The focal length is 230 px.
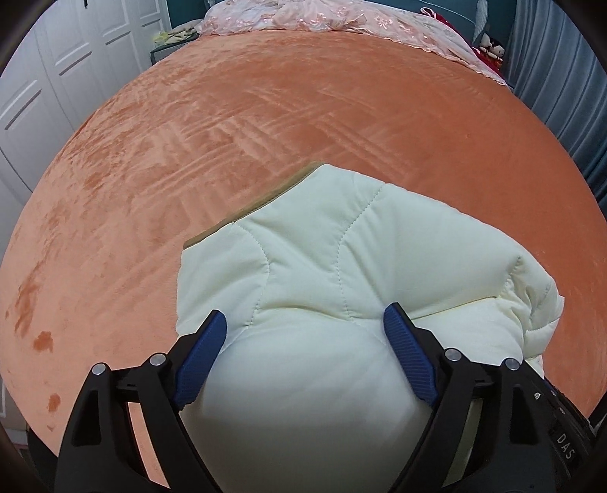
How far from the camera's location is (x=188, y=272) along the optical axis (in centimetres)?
14.4

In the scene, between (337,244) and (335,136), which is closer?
(337,244)

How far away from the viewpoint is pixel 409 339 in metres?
0.088

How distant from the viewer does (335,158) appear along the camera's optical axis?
0.775 ft

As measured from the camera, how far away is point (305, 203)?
0.136m

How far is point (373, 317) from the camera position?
12.3cm

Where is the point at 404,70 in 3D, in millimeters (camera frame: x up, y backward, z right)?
(456, -435, 264)

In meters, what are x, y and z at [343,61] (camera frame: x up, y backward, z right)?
(0.454, -0.433, 0.099)

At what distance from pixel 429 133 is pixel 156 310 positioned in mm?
382

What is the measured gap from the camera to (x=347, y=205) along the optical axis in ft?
0.437

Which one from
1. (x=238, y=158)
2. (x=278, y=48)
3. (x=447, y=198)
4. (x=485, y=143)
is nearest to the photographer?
(x=447, y=198)

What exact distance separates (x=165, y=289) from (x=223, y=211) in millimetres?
87

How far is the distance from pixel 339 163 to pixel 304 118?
101 mm

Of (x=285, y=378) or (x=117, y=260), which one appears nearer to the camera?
(x=285, y=378)

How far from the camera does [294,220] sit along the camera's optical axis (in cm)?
13.5

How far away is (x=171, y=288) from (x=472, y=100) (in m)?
0.736

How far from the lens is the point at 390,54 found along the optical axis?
53.0 cm

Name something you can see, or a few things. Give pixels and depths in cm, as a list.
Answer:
- jacket (341, 273): 12.8 cm
